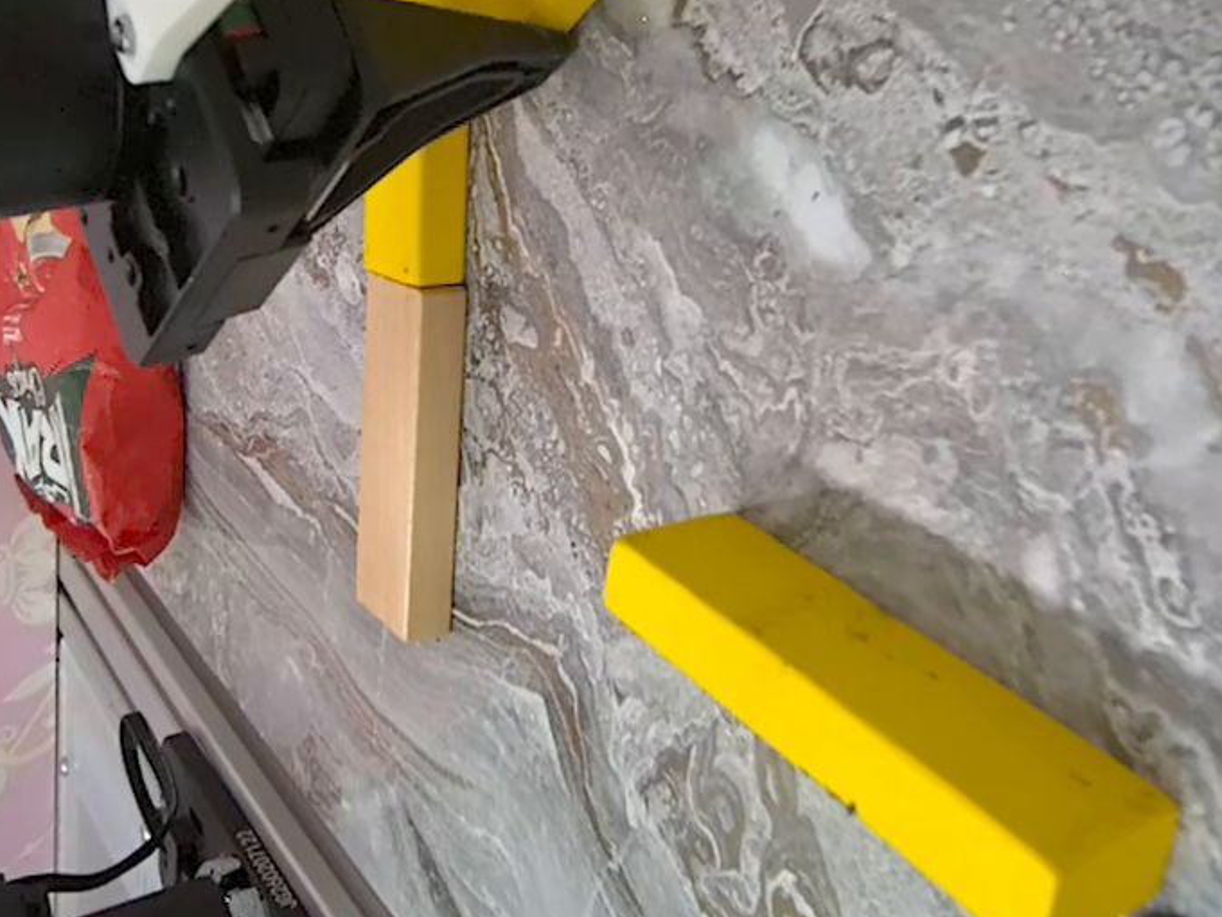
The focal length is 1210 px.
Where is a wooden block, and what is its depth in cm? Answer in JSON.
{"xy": [1016, 817], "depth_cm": 15.9}
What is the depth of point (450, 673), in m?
0.330
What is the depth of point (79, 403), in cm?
48.1
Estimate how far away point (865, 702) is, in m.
0.178
